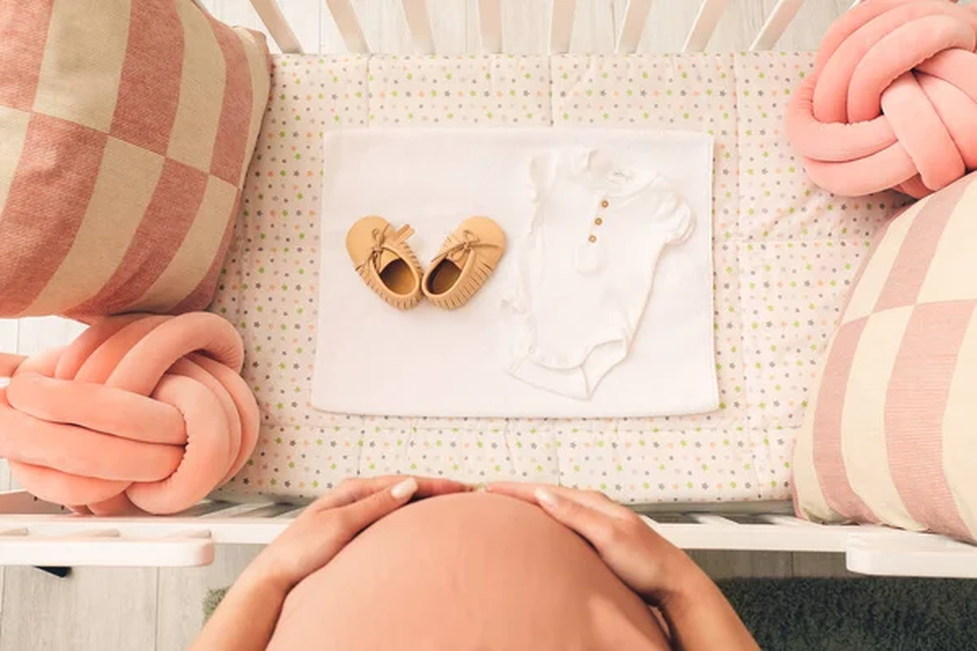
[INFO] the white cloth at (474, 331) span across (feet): 1.6
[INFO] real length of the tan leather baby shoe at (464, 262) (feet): 0.4
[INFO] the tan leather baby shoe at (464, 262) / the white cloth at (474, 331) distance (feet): 0.3
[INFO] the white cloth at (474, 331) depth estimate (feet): 4.0
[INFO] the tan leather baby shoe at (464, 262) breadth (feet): 0.2
